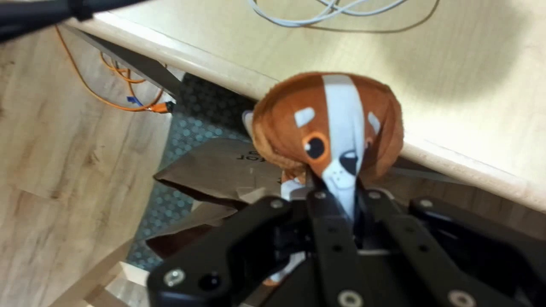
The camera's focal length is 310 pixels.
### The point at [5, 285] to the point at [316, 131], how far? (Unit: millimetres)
About 1448 mm, straight-line.

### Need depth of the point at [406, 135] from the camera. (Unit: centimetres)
It's about 35.9 cm away.

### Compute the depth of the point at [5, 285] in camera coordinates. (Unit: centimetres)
About 110.8 cm.

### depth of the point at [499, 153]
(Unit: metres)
0.366 m.

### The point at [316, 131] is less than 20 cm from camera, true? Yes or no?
yes

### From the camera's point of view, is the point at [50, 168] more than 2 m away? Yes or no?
no

